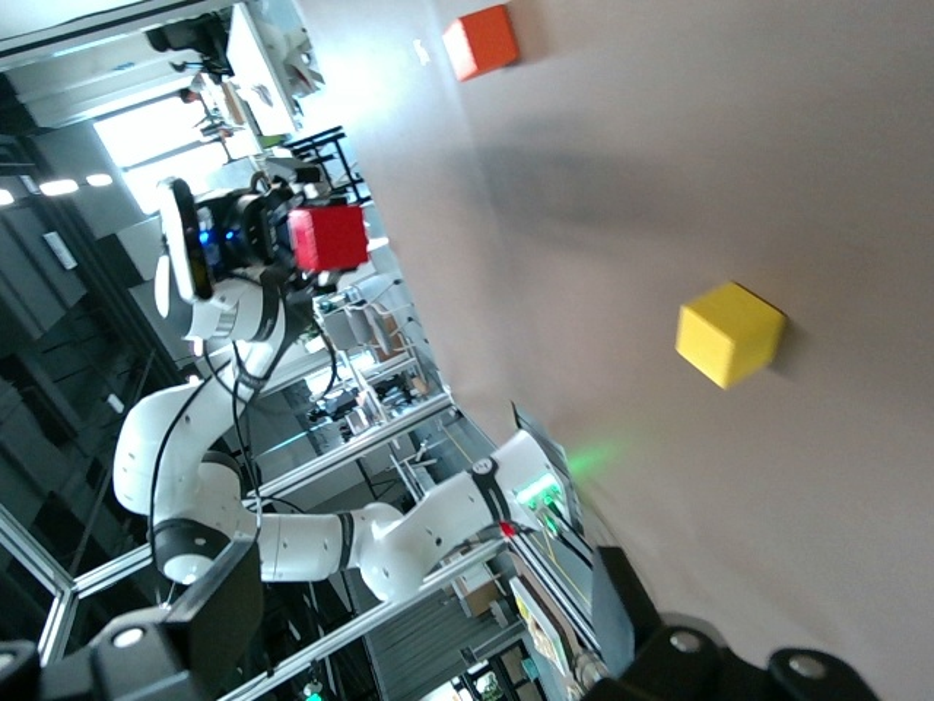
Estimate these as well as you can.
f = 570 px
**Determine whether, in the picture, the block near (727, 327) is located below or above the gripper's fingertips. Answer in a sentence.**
In the picture, the block near (727, 327) is above the gripper's fingertips.

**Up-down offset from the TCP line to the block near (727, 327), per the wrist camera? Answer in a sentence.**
Offset is 5.1 cm up.

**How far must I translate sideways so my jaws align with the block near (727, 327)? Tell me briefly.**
18.8 cm to the right.

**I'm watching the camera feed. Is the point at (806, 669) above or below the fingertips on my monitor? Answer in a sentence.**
The point at (806, 669) appears below the fingertips in the camera image.

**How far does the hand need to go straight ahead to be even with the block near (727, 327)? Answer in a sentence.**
The block near (727, 327) is 22.6 cm ahead.

